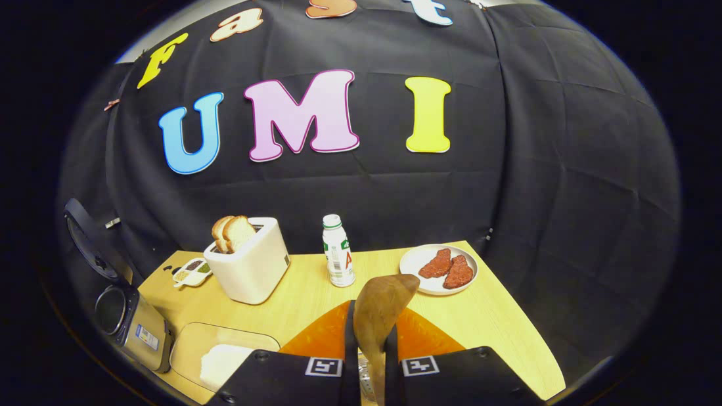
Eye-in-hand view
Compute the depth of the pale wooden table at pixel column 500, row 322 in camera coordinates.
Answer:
11.2in
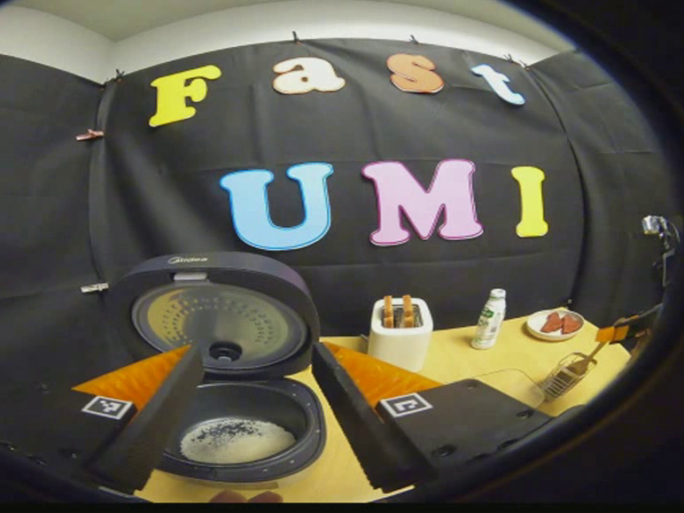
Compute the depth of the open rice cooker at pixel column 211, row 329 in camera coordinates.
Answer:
12.2in
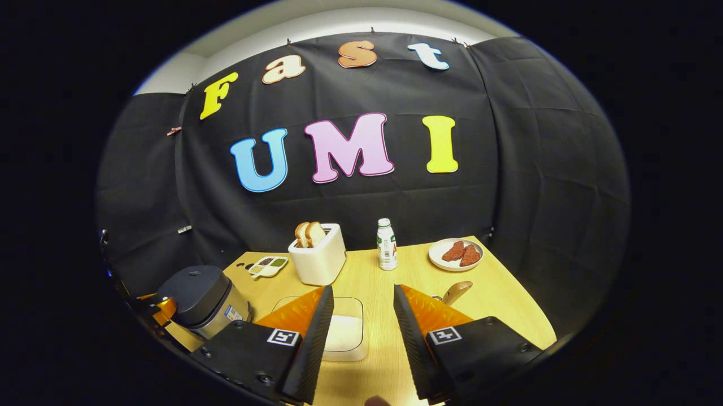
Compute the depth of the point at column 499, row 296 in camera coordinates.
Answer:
12.7in
